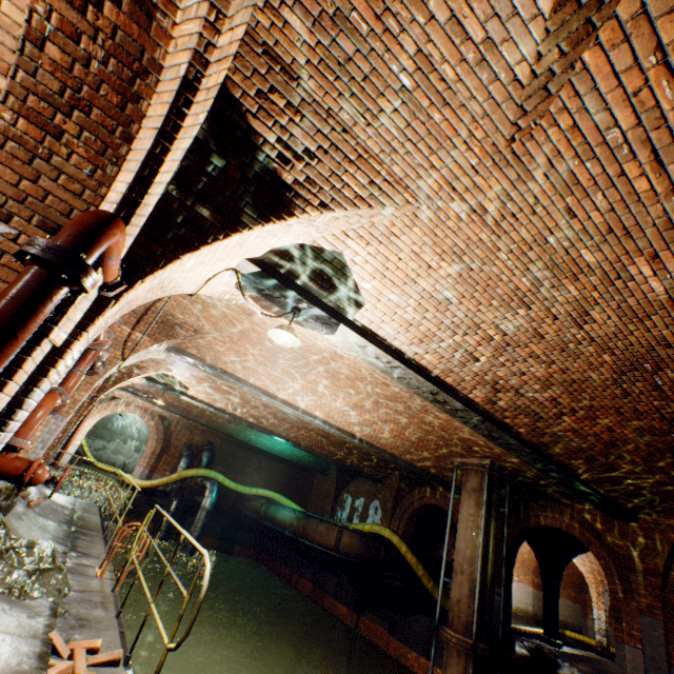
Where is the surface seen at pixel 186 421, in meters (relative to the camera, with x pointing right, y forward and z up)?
(-9.30, 20.89, -5.26)

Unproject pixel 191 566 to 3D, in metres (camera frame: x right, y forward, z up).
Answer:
(-7.72, 17.83, -12.12)

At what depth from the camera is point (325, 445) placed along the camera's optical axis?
14.5 m

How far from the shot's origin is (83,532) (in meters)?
8.23

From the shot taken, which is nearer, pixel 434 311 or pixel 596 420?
pixel 434 311

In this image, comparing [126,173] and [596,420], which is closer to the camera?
[126,173]

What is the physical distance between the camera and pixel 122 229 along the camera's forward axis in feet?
7.48

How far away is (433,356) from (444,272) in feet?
5.43

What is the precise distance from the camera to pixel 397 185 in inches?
123

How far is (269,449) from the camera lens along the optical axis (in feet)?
62.4

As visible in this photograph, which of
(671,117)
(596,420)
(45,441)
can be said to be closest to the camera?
(671,117)

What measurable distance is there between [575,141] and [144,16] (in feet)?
9.33

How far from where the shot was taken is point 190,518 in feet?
59.9

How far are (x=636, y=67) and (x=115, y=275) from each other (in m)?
3.92

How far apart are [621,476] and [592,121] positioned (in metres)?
8.12

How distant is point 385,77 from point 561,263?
7.86 feet

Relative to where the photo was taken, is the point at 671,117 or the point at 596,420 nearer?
the point at 671,117

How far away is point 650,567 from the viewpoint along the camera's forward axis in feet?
29.5

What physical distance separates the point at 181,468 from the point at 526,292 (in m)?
20.9

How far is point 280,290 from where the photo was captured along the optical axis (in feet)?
14.4

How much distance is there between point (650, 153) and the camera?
2301 millimetres

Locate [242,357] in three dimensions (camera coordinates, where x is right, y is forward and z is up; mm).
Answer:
(-2251, 8047, -490)

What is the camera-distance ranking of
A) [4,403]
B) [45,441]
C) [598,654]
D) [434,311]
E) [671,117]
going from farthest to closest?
[598,654] → [45,441] → [434,311] → [4,403] → [671,117]
